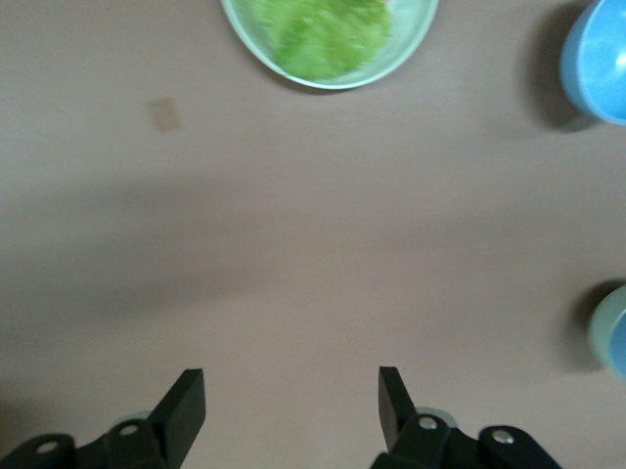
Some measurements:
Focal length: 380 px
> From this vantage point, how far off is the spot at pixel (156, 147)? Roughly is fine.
~15 in
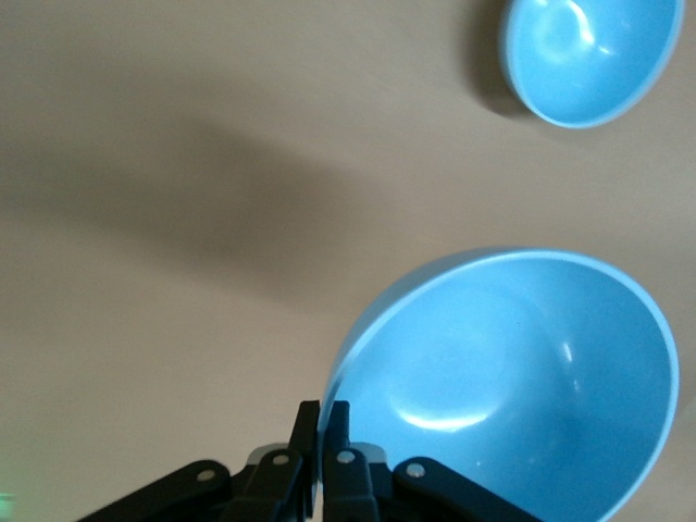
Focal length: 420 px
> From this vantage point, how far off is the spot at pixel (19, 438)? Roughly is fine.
~18 in
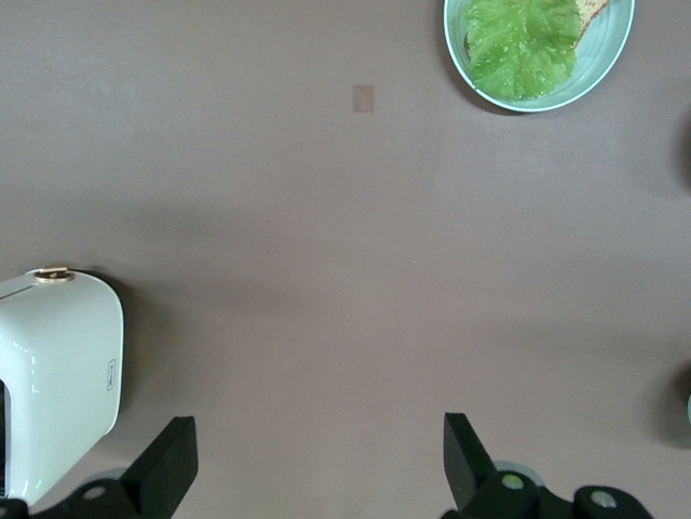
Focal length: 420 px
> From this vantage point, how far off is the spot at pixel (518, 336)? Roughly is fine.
~21 in
